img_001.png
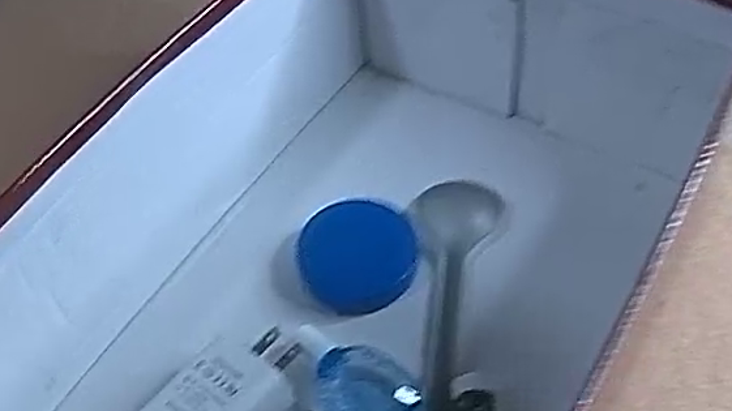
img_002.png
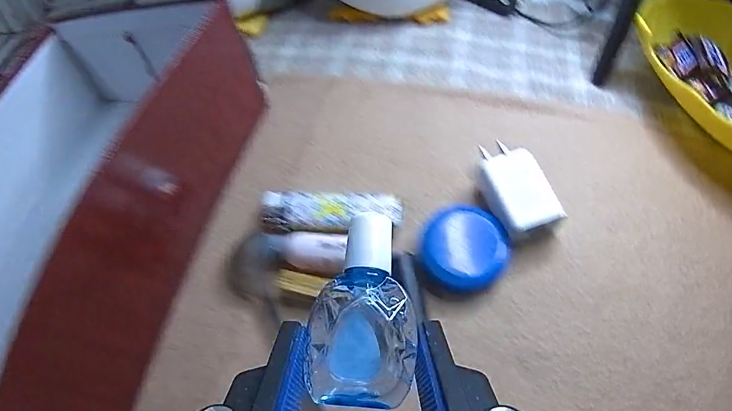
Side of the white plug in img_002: right.
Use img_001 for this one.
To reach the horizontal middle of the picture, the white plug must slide right.
